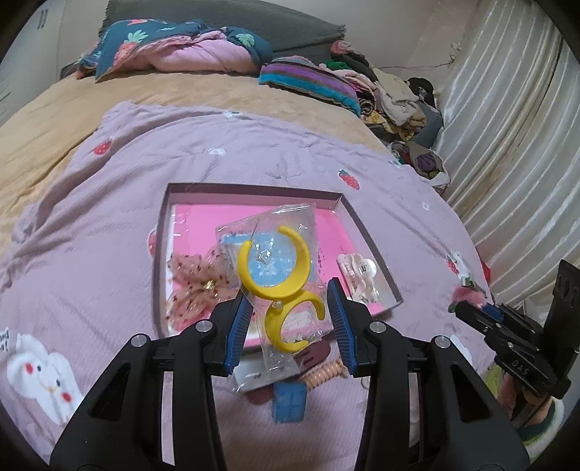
Does the gap between the lens and the surface at 180,141 exceed 20 cm? (Y/N)

Y.

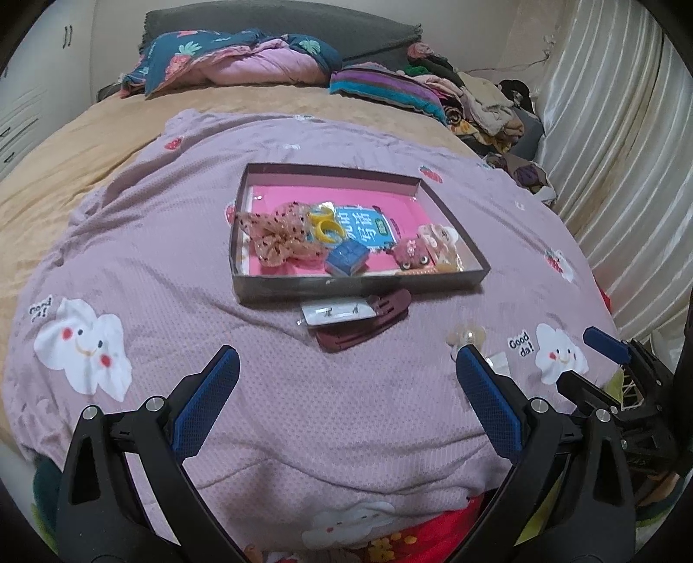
Does the gap between the lens and the surface at 377,190 exceed 35 cm? (Y/N)

Y.

